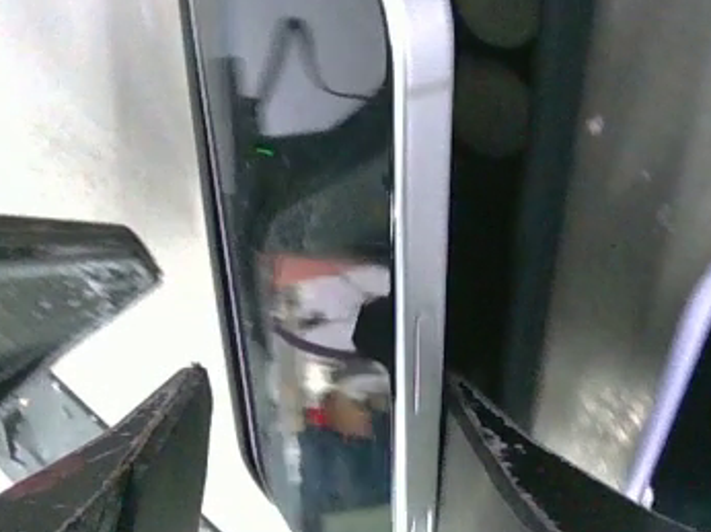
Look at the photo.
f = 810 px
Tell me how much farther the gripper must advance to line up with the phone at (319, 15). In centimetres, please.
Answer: 1.8cm.
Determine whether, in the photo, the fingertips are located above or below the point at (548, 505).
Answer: Above.
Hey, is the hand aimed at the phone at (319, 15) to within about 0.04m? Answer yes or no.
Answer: No.
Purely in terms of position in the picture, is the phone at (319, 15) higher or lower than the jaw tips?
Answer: Higher.
